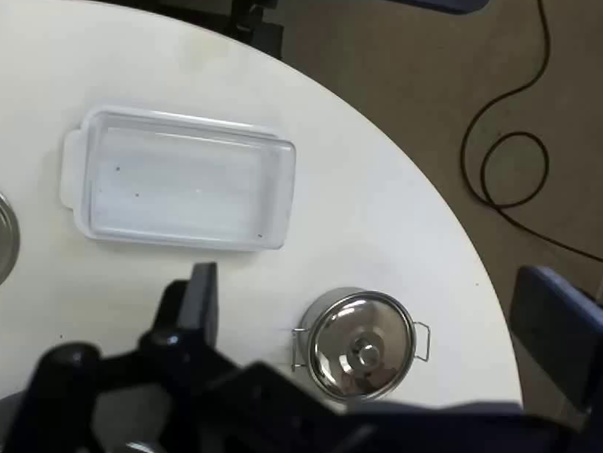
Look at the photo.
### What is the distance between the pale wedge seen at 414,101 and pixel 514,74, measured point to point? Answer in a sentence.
I'd need a view that shows the pale wedge, and this one doesn't.

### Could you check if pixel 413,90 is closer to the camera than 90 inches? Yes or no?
yes

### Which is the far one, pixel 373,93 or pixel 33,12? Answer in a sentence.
Given pixel 373,93 and pixel 33,12, the farther one from the lens is pixel 373,93.

